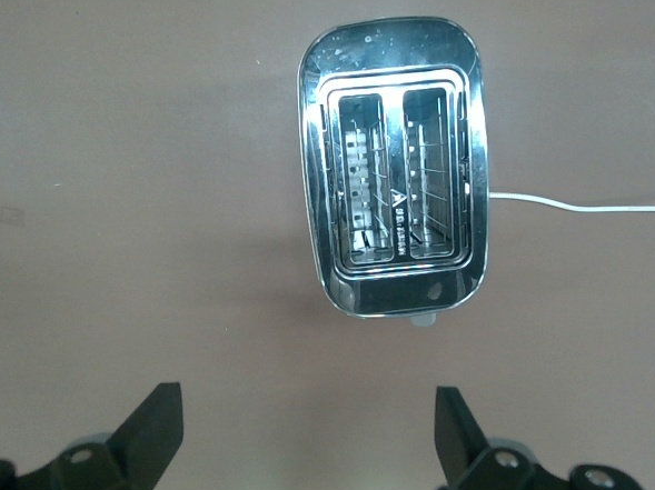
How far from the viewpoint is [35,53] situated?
1.682ft

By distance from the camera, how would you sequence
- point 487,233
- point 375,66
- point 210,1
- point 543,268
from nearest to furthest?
point 375,66
point 487,233
point 210,1
point 543,268

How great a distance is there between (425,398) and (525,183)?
320 mm

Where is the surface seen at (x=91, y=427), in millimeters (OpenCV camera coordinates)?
(-330, 256, 612)

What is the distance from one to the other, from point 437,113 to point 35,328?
0.576 meters

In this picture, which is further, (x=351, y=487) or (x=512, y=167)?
(x=351, y=487)

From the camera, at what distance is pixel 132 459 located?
11.8 centimetres

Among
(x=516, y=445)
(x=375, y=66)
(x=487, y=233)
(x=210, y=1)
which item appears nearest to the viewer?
(x=375, y=66)

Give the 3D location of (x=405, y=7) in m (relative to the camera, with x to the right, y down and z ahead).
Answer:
(0.092, -0.280, 0.497)

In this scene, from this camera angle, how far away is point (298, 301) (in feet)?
1.874

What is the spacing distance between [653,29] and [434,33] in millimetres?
360

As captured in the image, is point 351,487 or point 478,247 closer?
point 478,247

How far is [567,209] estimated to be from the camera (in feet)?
1.774

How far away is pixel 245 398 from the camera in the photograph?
60.1cm

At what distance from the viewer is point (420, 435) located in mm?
611

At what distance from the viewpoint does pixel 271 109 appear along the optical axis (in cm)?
52.2

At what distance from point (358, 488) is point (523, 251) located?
0.414m

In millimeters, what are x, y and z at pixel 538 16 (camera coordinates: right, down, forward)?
(251, -272, 496)

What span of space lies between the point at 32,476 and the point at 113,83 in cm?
51.5

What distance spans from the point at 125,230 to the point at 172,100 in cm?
17.5

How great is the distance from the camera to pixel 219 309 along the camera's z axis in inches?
22.62

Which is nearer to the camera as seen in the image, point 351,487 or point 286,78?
point 286,78

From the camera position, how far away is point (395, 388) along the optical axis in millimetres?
596
